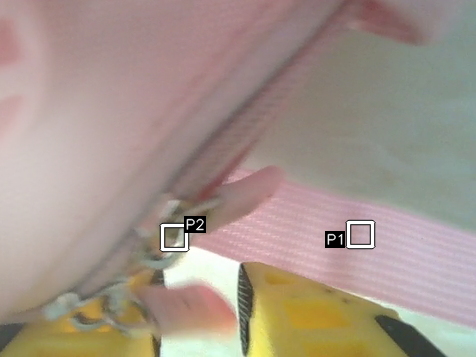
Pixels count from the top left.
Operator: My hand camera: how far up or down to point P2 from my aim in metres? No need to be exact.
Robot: up by 0.02
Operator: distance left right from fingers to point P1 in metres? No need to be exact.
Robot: right by 0.04
